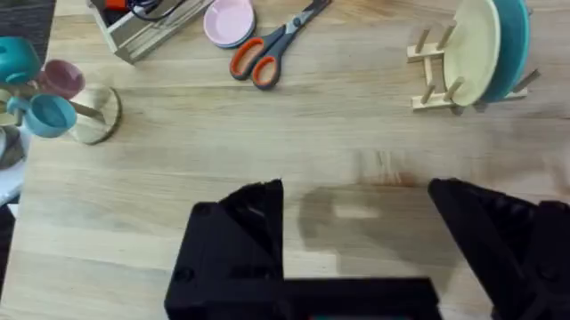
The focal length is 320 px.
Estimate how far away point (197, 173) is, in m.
0.475
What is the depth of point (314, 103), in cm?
45.1
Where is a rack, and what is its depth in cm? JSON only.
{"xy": [437, 84], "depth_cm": 40.8}
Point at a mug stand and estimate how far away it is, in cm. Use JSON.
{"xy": [87, 111], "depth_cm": 50.5}
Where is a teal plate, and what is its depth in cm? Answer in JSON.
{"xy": [515, 44], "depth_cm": 30.4}
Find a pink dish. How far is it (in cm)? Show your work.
Pixel: (230, 20)
Edge pixels: (203, 24), (255, 24)
Span in pixels = 255 - 203 = 52 px
Real span ≈ 8.2 cm
Distance = focal length · real span / span in pixels = 320 · 8.2 / 52 = 50.5 cm
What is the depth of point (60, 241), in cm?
51.0
